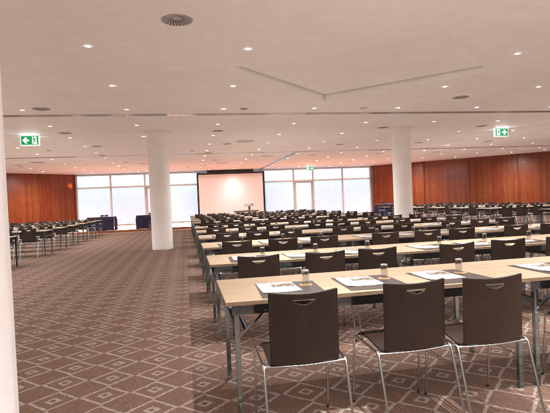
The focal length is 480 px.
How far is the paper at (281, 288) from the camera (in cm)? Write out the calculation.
Edge pixels: (258, 288), (297, 286)
Real span ≈ 29.7 cm
Span in pixels = √((297 - 258)² + (288 - 286)²) = 39 px
Depth = focal length × real span / span in pixels = 480 × 29.7 / 39 = 365.5 cm
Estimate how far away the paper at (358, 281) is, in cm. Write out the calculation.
Edge pixels: (334, 278), (382, 283)
Real span ≈ 37.9 cm
Span in pixels = √((382 - 334)² + (283 - 278)²) = 48 px
Depth = focal length × real span / span in pixels = 480 × 37.9 / 48 = 379.0 cm
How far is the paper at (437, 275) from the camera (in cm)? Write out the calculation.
Edge pixels: (409, 273), (464, 276)
Real span ≈ 44.8 cm
Span in pixels = √((464 - 409)² + (276 - 273)²) = 55 px
Depth = focal length × real span / span in pixels = 480 × 44.8 / 55 = 391.0 cm
